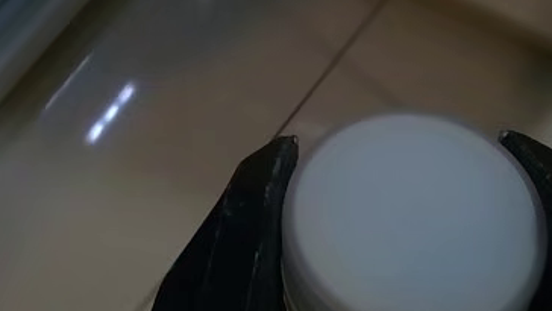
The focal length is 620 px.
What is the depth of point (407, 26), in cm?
80.3
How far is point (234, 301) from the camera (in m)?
0.068
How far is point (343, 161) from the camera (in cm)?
8.6
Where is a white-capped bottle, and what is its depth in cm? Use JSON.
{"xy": [410, 232], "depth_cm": 7.8}
